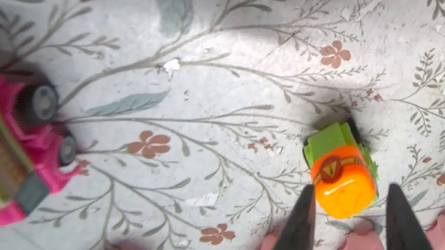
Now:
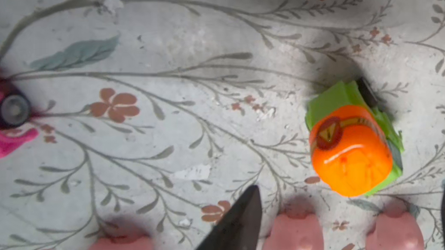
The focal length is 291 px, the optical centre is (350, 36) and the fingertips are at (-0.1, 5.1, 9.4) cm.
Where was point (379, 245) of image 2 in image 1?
out of view
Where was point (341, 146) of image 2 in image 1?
[342, 180]
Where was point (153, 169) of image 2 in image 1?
[168, 197]
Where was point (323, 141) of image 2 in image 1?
[326, 175]
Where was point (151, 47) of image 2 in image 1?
[193, 99]
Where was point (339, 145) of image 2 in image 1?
[341, 179]
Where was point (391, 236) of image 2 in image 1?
out of view
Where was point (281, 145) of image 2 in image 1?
[281, 177]
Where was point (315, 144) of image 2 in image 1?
[319, 178]
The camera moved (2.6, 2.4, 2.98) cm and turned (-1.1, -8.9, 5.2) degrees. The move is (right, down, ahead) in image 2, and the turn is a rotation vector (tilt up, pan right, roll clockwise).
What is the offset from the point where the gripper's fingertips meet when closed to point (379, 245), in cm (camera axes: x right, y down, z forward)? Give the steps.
Match in image 1: out of view, so can't triangulate
Depth ≈ 16.8 cm
Right of the camera ≈ 1.7 cm
Down from the camera ≈ 11.3 cm
Offset = (right, down, depth) - fingertips = (1.7, 11.3, 16.8) - (-0.1, 5.1, 9.4) = (1.8, 6.2, 7.4) cm
Would closing now pinch that exact spot? no
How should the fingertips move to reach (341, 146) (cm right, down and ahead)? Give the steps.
Match in image 1: (342, 180)
Lens distortion: small
With the camera's turn undone = (342, 180) rotated by (1.1, 8.9, -5.2) degrees = (400, 173)
Shift in x = 400 - 341 = 59 px
Pixels from centre = 400 - 350 = 50 px
Depth = (focal length × move right - pixels from centre × move ahead) / shift = (291 × 2.6 - 50 × 2.98) / 59 = (756.6 - 149) / 59 = 607.6 / 59 = 10.3 cm
Right of the camera ≈ -0.3 cm
Down from the camera ≈ 3.6 cm
Offset = (right, down, depth) - fingertips = (-0.3, 3.6, 10.3) - (-0.1, 5.1, 9.4) = (-0.2, -1.5, 0.9) cm
Would closing now pinch that exact spot? maybe
